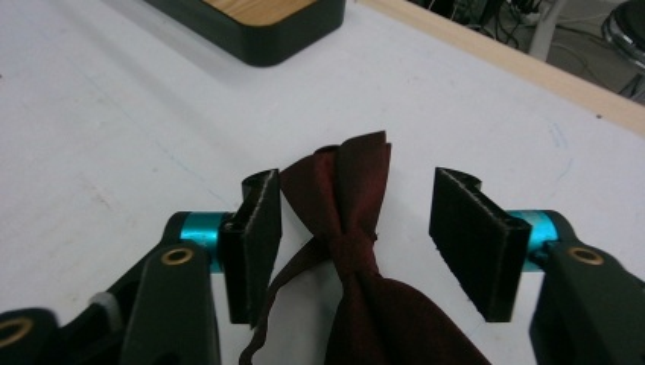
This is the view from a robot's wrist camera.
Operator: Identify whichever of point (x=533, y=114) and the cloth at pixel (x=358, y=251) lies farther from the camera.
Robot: Point (x=533, y=114) is further.
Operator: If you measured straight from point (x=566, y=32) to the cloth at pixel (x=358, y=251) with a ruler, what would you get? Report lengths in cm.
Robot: Roughly 191.3 cm.
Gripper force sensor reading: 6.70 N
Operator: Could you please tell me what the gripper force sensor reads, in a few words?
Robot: It reads 6.70 N
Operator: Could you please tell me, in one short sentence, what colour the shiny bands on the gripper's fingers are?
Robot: The shiny bands are bright blue.
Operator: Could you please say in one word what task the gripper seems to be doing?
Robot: Grasping
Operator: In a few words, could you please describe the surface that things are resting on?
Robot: A white tabletop with a wooden edge
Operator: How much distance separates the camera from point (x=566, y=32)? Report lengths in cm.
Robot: 150.2 cm from the camera.
